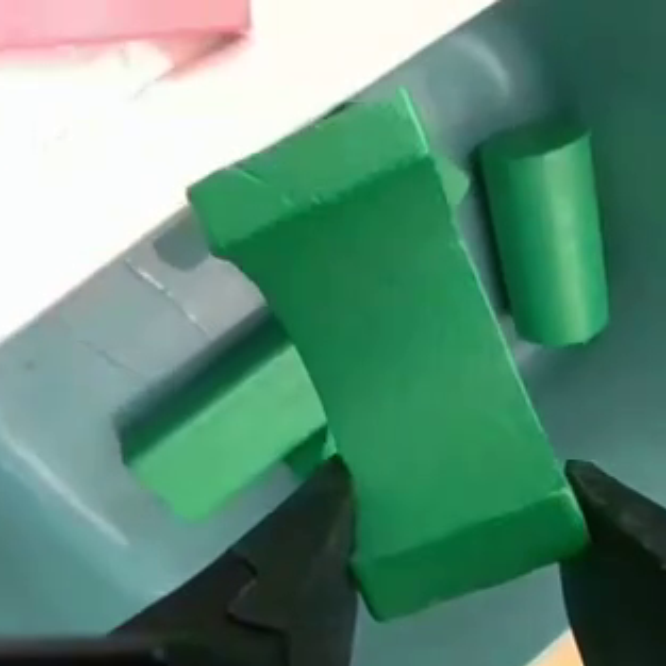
Which way does the green block at <390, 339> slide in the picture if it's pulled toward the green bar, left or right?

left

On a slide of this picture viewed from its printed side, which way from the green cylinder at <543, 230> is the green block at <390, 339>, right or left?

left

In the horizontal range covered by the green cylinder at <543, 230> and the green bar, is the green cylinder at <543, 230> at the right or left end?

right

To make the green bar as far from the camera as the green block at <390, 339>, which way would the green bar need to move, toward the camera or away from the camera?

toward the camera

If the photo is trimmed a little at a time from the top, which of the green bar or the green cylinder at <543, 230> gets cut off first?

the green cylinder

Compared with the green block at <390, 339>, does the green bar need the focus ring turned more toward infinity?

yes

